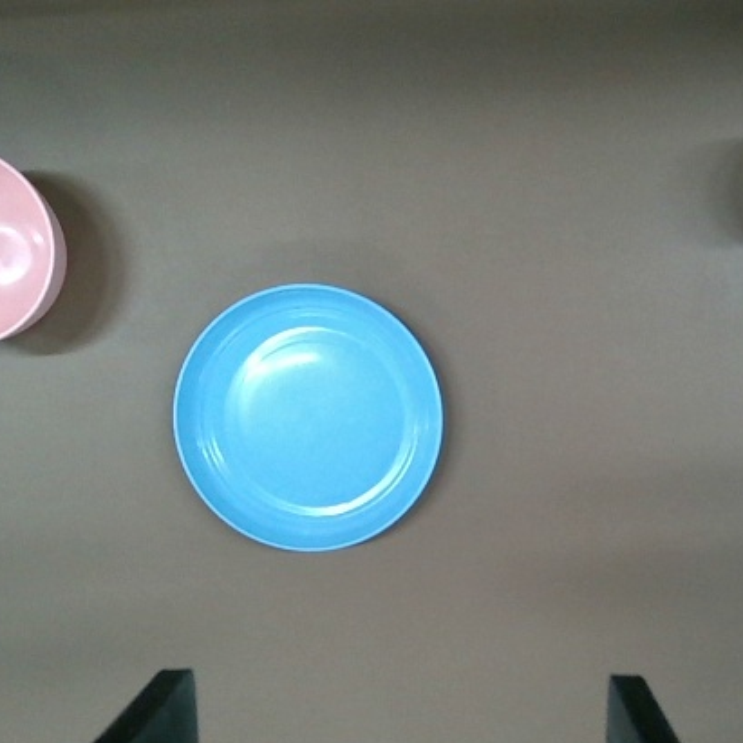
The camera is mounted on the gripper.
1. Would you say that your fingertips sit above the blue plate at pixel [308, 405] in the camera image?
No.
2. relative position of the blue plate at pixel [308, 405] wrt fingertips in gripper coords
98 millimetres left, 40 millimetres up and 382 millimetres forward.
